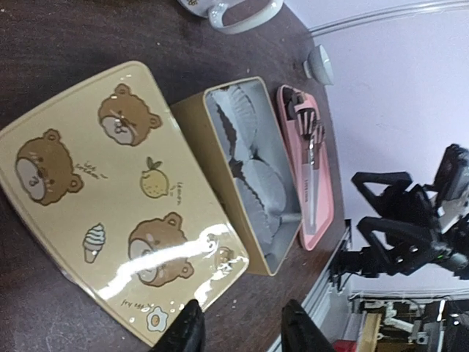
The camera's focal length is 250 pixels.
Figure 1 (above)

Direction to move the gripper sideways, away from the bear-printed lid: right.
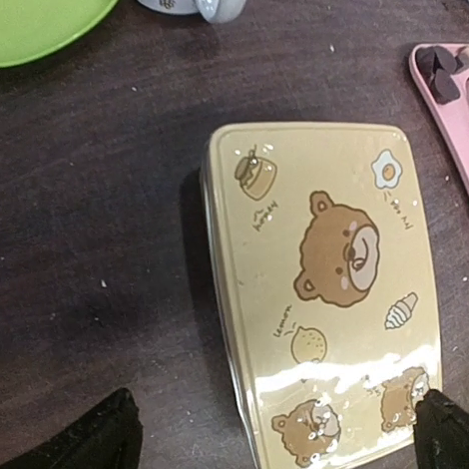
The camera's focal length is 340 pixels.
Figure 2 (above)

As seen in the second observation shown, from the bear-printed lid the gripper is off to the left.
